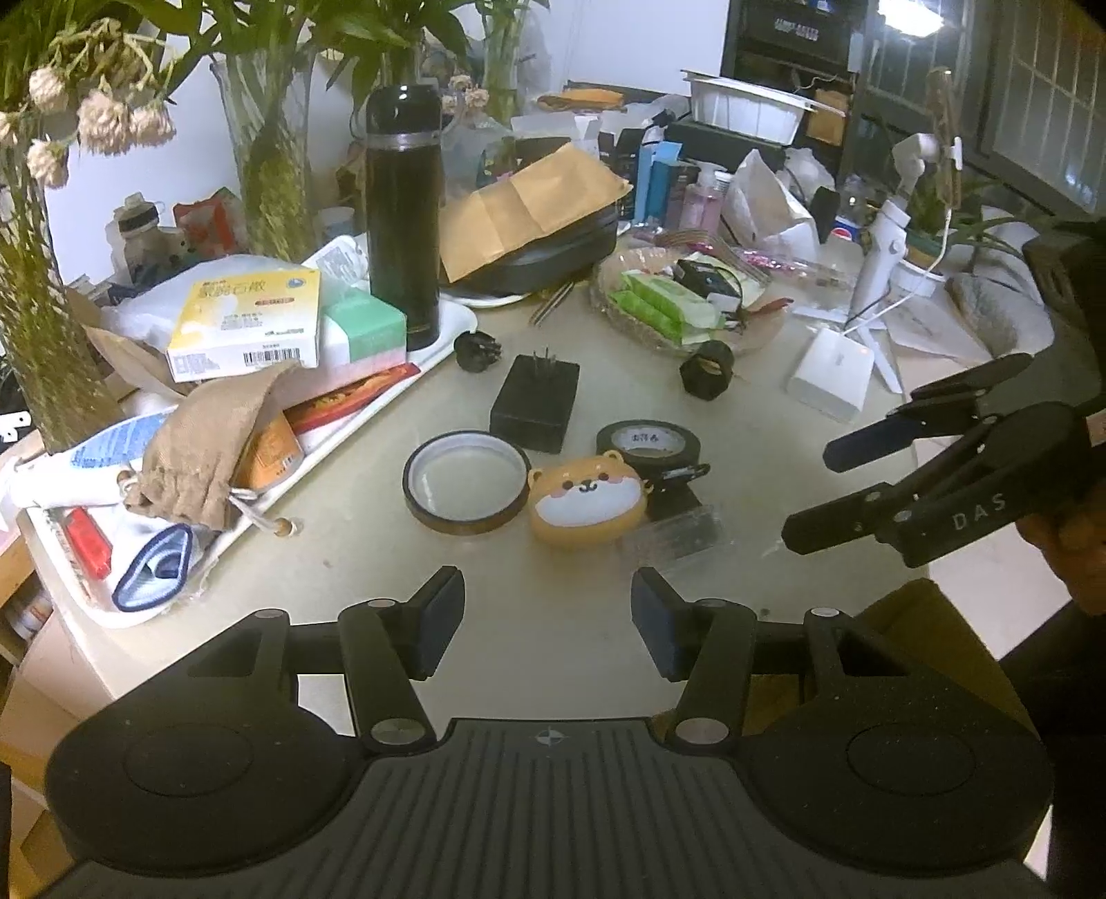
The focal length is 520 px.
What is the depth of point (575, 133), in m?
0.631
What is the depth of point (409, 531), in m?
0.316
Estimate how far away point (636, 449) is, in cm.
36.5
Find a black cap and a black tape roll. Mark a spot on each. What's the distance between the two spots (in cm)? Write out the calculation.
Black cap: pixel (397, 107), depth ~ 31.2 cm
Black tape roll: pixel (654, 457), depth ~ 33.0 cm
Difference in the image plane ~ 32.4 cm
Depth difference = 33.0 - 31.2 = 1.8 cm
Straight-line distance = sqrt(difference in the image plane**2 + depth difference**2) = sqrt(32.4**2 + 1.8**2) = 32.4 cm
